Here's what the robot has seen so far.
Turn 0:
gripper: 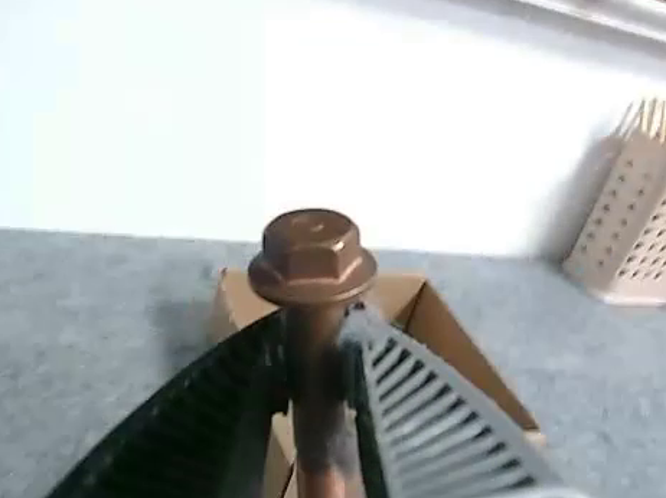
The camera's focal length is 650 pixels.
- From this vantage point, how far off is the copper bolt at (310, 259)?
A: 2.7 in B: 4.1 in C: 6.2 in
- B
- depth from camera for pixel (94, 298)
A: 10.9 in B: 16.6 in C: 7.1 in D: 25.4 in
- B
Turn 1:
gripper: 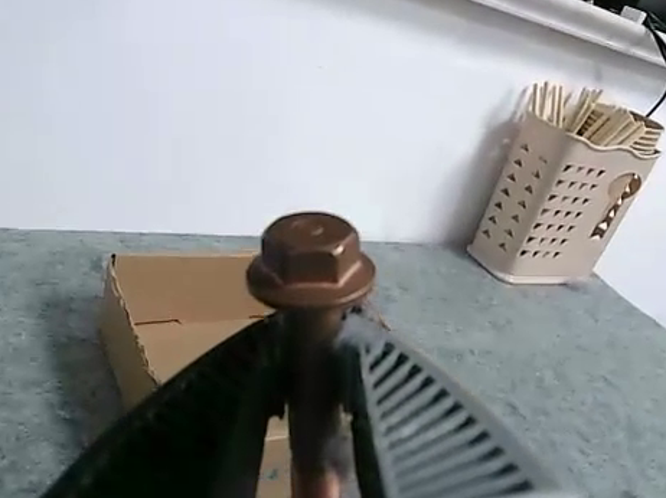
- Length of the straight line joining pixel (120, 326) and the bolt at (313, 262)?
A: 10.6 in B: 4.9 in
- A
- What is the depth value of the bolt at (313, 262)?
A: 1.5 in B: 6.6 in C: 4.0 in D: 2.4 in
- C
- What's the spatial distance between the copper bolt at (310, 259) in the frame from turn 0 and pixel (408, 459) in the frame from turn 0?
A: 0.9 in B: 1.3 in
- B
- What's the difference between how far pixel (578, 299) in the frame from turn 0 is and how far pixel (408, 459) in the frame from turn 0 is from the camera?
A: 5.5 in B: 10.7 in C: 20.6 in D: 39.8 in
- C
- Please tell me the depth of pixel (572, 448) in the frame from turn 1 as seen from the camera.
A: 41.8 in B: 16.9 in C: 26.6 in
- B
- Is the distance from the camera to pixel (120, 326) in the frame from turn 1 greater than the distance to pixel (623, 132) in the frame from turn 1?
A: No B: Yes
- A
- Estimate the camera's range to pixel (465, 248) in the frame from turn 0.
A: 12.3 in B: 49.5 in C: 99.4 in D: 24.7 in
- D
